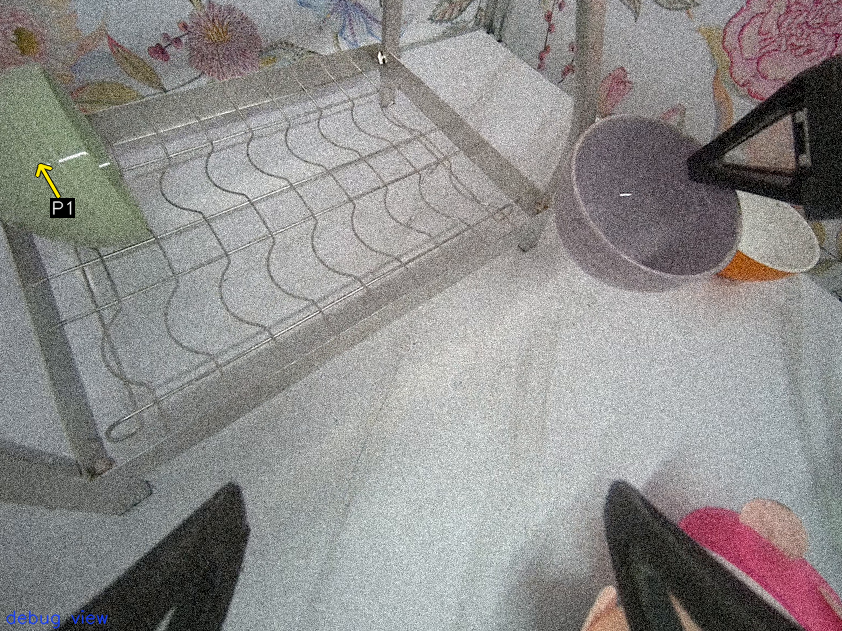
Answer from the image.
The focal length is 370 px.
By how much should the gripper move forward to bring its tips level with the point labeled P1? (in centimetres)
16.3 cm.
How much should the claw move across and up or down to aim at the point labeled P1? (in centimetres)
Left by 22.3 cm; up by 5.6 cm.
